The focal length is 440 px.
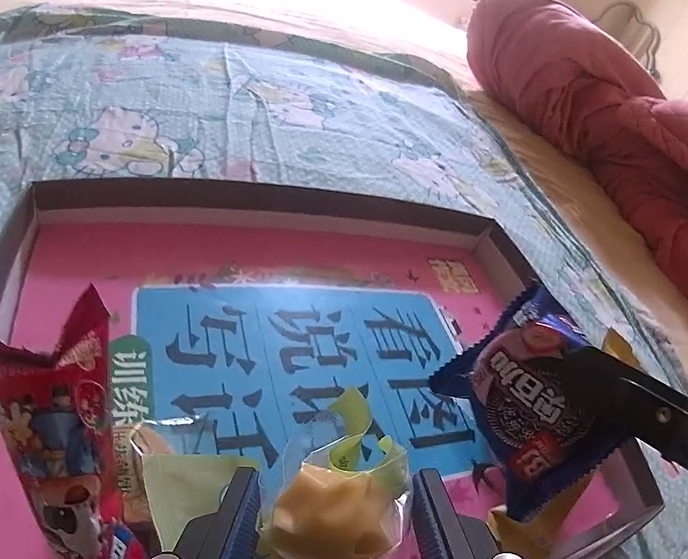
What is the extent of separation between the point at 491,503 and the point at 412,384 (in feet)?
0.226

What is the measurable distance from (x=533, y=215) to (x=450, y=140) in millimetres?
138

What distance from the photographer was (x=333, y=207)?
26.9 cm

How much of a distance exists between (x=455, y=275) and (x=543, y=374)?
158mm

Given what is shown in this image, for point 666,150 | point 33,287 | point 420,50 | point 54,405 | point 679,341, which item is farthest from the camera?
point 420,50

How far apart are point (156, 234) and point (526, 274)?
0.232 m

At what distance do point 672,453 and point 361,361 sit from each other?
14.5 centimetres

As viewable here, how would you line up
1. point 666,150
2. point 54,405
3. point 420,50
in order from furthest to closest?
1. point 420,50
2. point 666,150
3. point 54,405

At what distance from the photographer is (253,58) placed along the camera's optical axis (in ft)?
1.559

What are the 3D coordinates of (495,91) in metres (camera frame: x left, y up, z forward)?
(-0.281, 0.370, 0.760)

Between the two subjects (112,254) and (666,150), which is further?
(666,150)

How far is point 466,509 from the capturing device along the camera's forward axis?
16.6cm

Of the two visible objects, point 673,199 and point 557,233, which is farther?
point 673,199

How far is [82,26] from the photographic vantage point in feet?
1.380

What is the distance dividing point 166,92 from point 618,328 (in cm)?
46.1

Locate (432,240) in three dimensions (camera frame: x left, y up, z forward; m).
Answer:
(-0.062, 0.029, 0.308)

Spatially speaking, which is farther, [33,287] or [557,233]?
[557,233]

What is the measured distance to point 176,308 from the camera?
7.71 inches

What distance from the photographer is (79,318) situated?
0.080 metres

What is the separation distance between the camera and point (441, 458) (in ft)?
0.598

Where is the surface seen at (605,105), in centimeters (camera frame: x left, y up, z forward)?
(-44.1, 32.4, 63.0)

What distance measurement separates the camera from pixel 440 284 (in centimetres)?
28.0

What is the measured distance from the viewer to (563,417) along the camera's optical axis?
0.434ft
